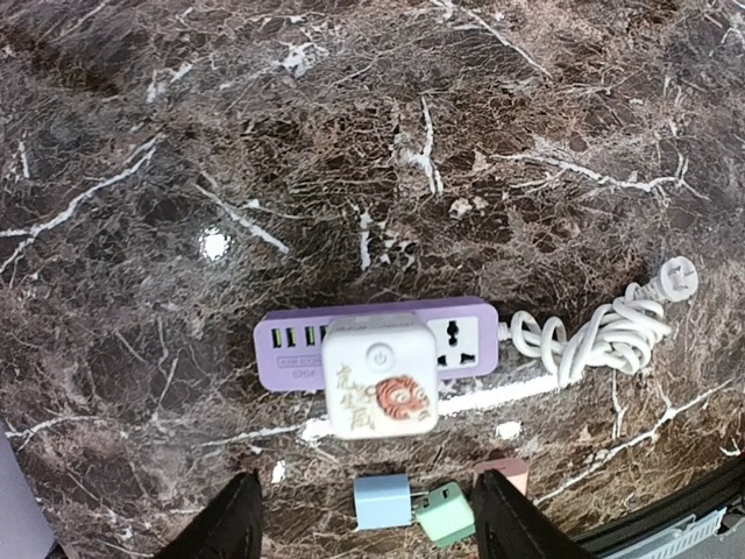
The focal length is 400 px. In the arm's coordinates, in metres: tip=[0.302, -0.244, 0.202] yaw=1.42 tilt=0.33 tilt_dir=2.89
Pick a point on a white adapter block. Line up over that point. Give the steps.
White adapter block: pixel (378, 355)
Going straight down, the gripper lands at: (363, 375)
Gap right in the image ≈ 0.008 m
Gap up in the image ≈ 0.010 m
Image right, in the arm's axes = (cos(yaw), sin(yaw)) = (cos(1.42), sin(1.42)) = (0.150, 0.989)
Image up, in the arm's axes = (-sin(yaw), cos(yaw)) = (-0.989, 0.150)
Move = gap right × image right + gap up × image up = 0.008 × (0.150, 0.989) + 0.010 × (-0.989, 0.150) = (-0.009, 0.009) m
New position = tip + move = (0.302, -0.244) + (-0.009, 0.009) = (0.293, -0.235) m
Length of the move = √((-0.009)² + 0.009²) = 0.013 m
Lined up before the move (within 0.02 m)? 0.013 < 0.02, so yes
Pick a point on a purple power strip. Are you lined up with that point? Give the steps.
Purple power strip: pixel (288, 361)
Going straight down, the gripper lands at: (363, 375)
Gap right in the image ≈ -0.047 m
Gap up in the image ≈ -0.010 m (measured in the arm's xy plane; from this camera angle, the point appears above the landing spot)
Image right, in the arm's axes = (cos(yaw), sin(yaw)) = (cos(1.42), sin(1.42)) = (0.150, 0.989)
Image up, in the arm's axes = (-sin(yaw), cos(yaw)) = (-0.989, 0.150)
Move = gap right × image right + gap up × image up = -0.047 × (0.150, 0.989) + (-0.010) × (-0.989, 0.150) = (0.003, -0.048) m
New position = tip + move = (0.302, -0.244) + (0.003, -0.048) = (0.305, -0.292) m
Length of the move = √(0.003² + (-0.048)²) = 0.048 m
Lined up (within 0.02 m)? 0.048 ≥ 0.02, so no
